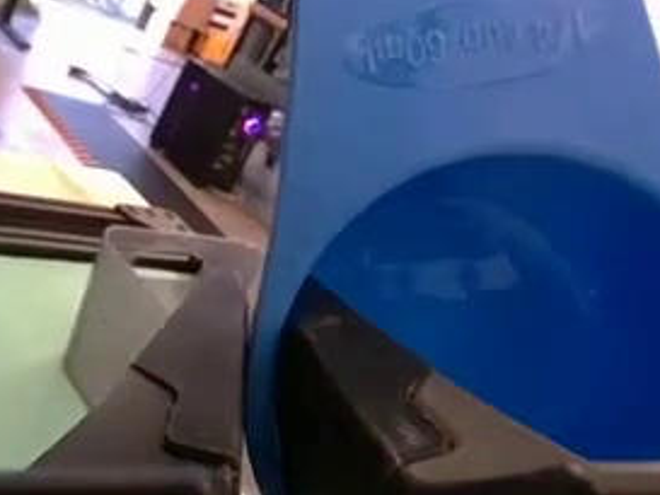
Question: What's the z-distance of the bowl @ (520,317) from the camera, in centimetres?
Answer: ~11.9 centimetres

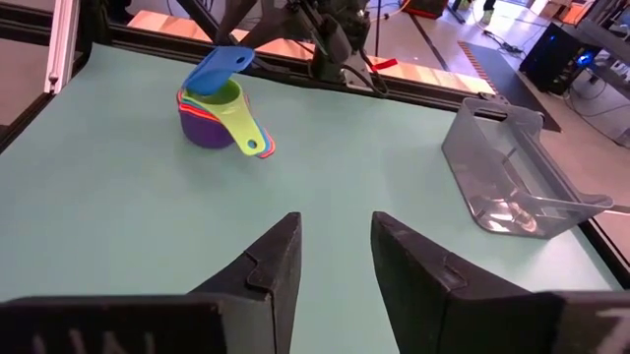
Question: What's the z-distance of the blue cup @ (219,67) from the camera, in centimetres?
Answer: ~31.8 centimetres

